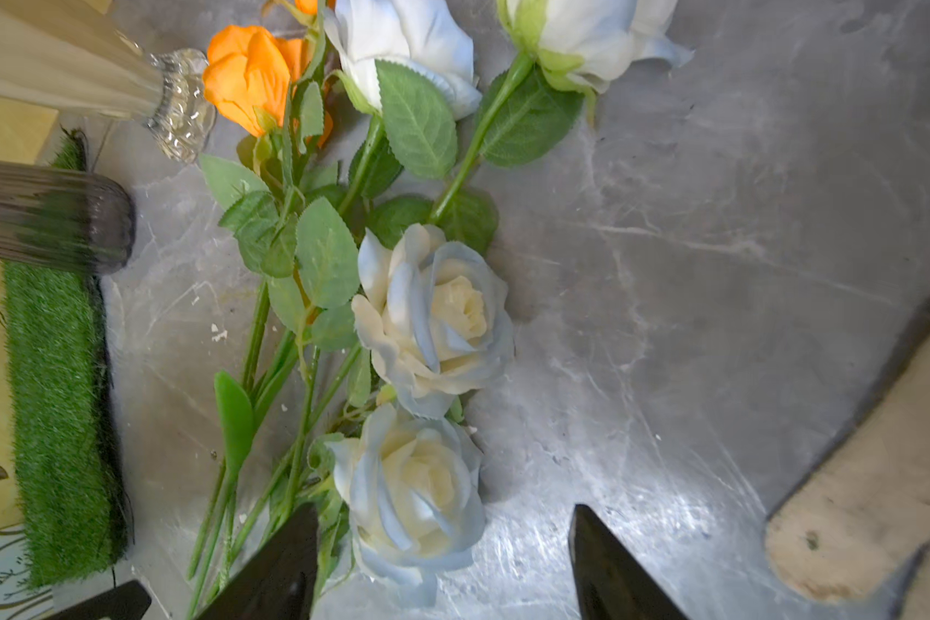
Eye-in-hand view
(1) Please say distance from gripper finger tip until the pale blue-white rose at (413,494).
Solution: 6 centimeters.
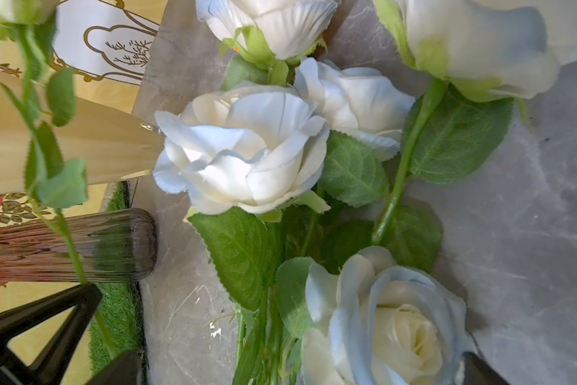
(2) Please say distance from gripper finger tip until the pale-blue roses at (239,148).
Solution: 8 centimeters.
